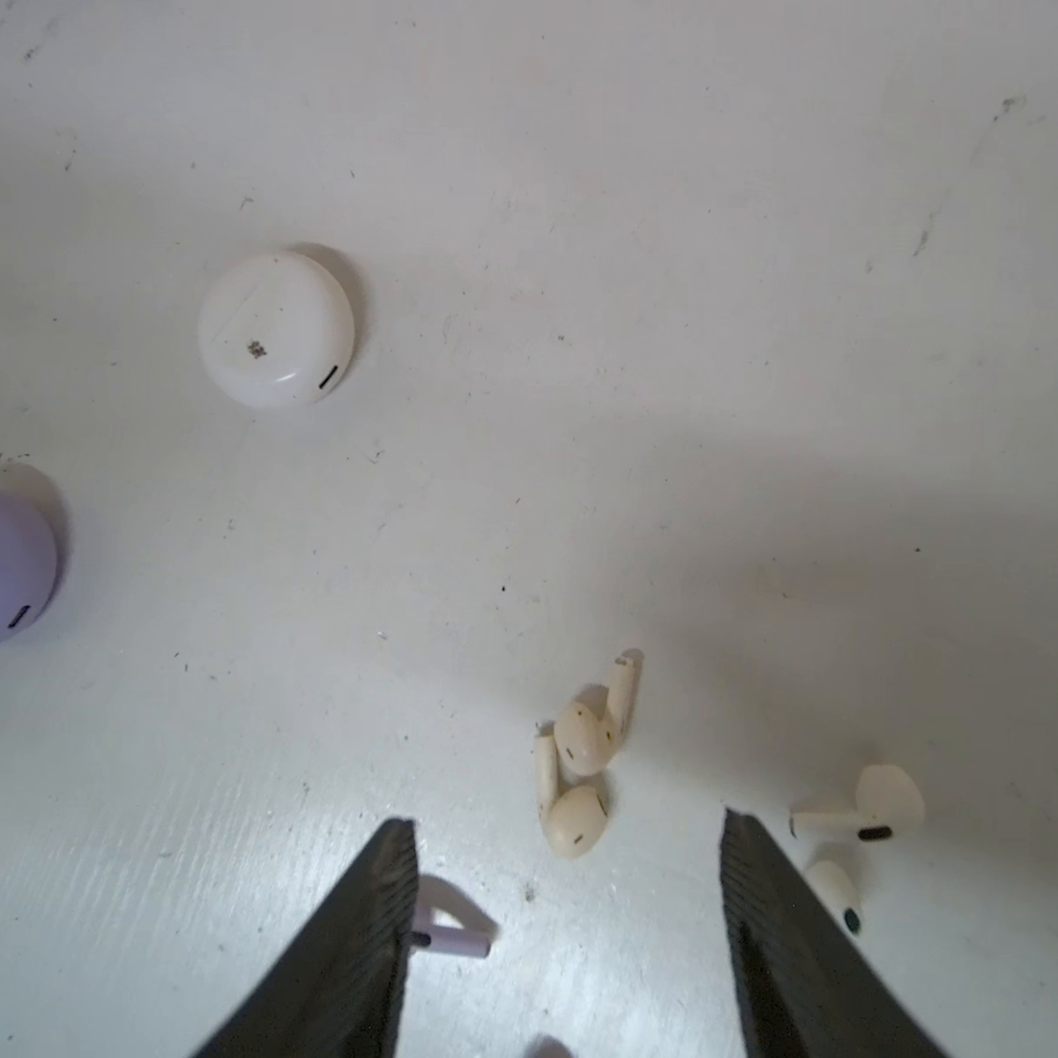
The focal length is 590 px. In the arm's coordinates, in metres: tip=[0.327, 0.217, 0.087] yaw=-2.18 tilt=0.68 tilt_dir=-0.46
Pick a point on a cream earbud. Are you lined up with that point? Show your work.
Cream earbud: pixel (573, 817)
Spot straight below the gripper: (594, 770)
Gap right in the image ≈ -0.006 m
Gap up in the image ≈ -0.011 m
Image right, in the arm's axes = (cos(yaw), sin(yaw)) = (cos(-2.18), sin(-2.18)) = (-0.572, -0.820)
Image up, in the arm's axes = (-sin(yaw), cos(yaw)) = (0.820, -0.572)
Move = gap right × image right + gap up × image up = -0.006 × (-0.572, -0.820) + (-0.011) × (0.820, -0.572) = (-0.006, 0.011) m
Target = tip + move = (0.327, 0.217) + (-0.006, 0.011) = (0.321, 0.228) m
Distance to move = √((-0.006)² + 0.011²) = 0.013 m
Lined up (within 0.02 m)? 0.013 < 0.02, so yes
